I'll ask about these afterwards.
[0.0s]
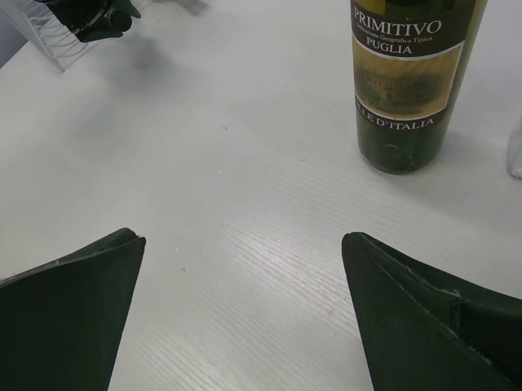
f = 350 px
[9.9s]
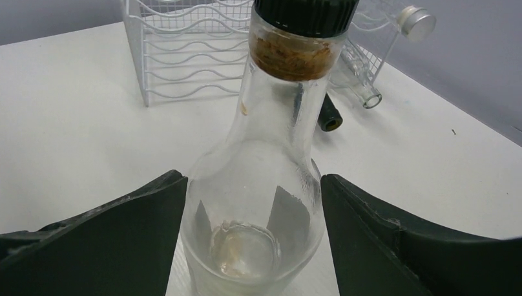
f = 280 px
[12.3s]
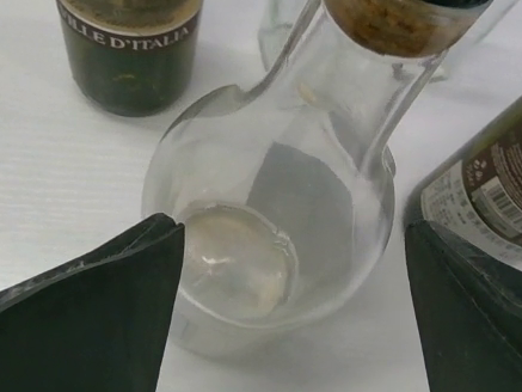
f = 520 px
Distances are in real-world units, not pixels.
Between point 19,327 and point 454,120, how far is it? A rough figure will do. About 36cm.
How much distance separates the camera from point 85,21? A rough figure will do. About 24cm.
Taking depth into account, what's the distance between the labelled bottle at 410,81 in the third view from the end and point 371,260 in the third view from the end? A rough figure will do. About 15cm.
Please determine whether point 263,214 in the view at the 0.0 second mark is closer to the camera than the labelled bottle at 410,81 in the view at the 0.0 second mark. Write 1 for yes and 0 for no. 0
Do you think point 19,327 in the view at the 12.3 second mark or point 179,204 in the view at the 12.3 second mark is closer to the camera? Point 19,327 in the view at the 12.3 second mark.
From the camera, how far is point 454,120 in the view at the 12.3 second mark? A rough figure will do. About 38cm.
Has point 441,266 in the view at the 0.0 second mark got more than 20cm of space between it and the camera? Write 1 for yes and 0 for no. 1
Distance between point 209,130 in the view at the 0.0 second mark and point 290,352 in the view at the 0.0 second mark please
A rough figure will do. About 26cm.
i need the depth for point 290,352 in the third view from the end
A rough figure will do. About 28cm.
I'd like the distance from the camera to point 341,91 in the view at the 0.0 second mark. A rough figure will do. About 39cm.
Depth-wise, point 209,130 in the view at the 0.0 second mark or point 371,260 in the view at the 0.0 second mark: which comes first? Point 371,260 in the view at the 0.0 second mark.
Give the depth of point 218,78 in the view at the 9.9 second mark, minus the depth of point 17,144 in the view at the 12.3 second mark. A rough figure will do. 14cm.
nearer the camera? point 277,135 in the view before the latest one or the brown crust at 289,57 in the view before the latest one The brown crust at 289,57 in the view before the latest one.
